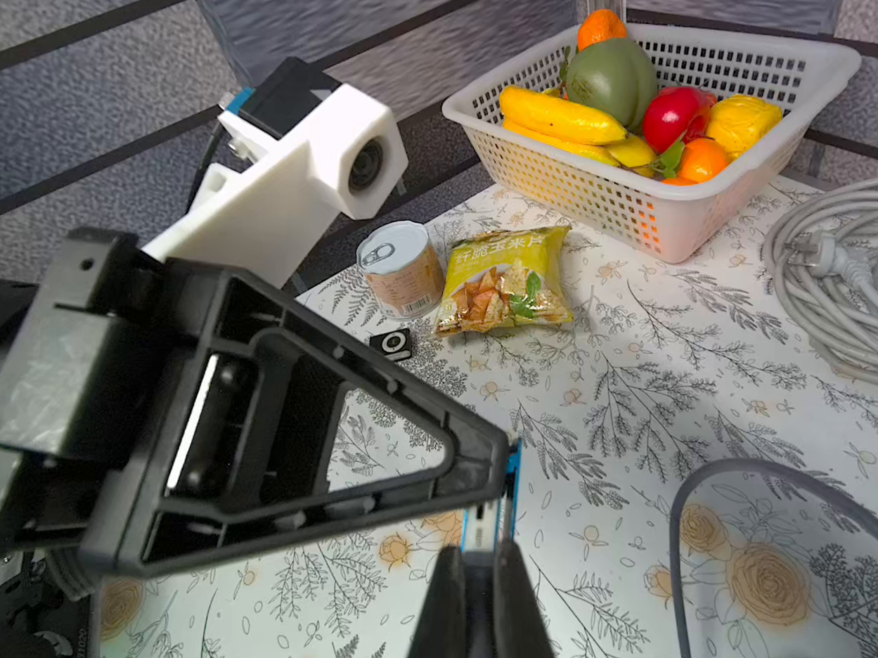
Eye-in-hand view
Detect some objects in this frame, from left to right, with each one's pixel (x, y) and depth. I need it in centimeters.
1. yellow snack bag: [495, 279], 42.6 cm
2. yellow fruit: [569, 121], 47.7 cm
3. orange fruit: [602, 25], 55.0 cm
4. green bell pepper: [615, 76], 49.5 cm
5. yellow fruit: [633, 152], 47.8 cm
6. white plastic basket: [669, 223], 39.5 cm
7. red apple: [677, 113], 46.2 cm
8. orange fruit: [703, 159], 44.1 cm
9. yellow fruit: [737, 123], 46.5 cm

